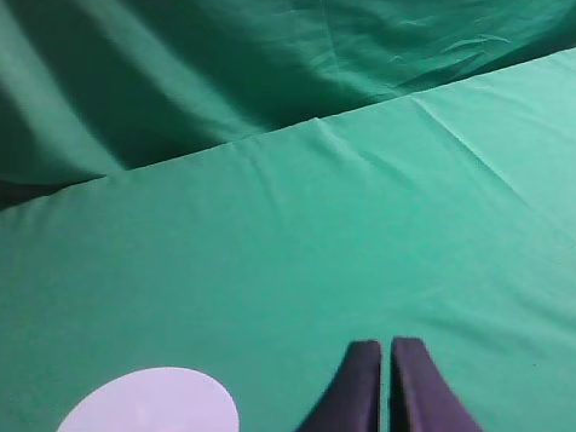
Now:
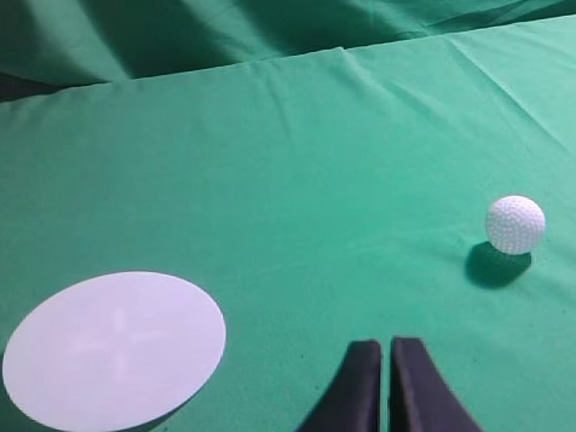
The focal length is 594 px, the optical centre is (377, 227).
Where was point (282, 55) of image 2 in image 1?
[262, 130]
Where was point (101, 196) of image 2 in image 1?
[111, 294]
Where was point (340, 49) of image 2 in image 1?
[316, 119]
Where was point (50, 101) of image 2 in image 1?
[52, 201]
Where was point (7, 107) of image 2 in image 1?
[14, 211]
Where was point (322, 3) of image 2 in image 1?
[294, 79]
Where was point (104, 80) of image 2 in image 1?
[101, 175]
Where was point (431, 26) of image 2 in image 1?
[397, 86]
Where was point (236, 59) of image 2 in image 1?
[221, 141]
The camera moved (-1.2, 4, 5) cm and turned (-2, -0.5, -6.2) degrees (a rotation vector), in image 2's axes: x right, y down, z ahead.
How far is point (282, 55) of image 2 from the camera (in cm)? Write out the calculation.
Match in image 1: (262, 130)
Lens distortion: small
Without the rotation = (262, 130) rotated by (2, 0.5, 6.2) degrees = (279, 97)
Parallax in y = 97 − 55 = 42 px
Pixels from centre = 97 − 227 = -130 px
Depth = (focal length × move down − pixels from centre × move ahead) ÷ parallax = (594 × 4 − (-130) × 5) ÷ 42 = (2376 − (-650)) ÷ 42 = 3026 ÷ 42 = 72.0 cm
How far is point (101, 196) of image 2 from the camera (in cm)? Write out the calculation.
Match in image 1: (111, 294)
Lens distortion: small
Without the rotation = (111, 294) rotated by (2, 0.5, 6.2) degrees = (113, 244)
Parallax in y = 244 − 196 = 48 px
Pixels from centre = 244 − 227 = 17 px
Depth = (focal length × move down − pixels from centre × move ahead) ÷ parallax = (594 × 4 − 17 × 5) ÷ 48 = (2376 − 85) ÷ 48 = 2291 ÷ 48 = 47.7 cm
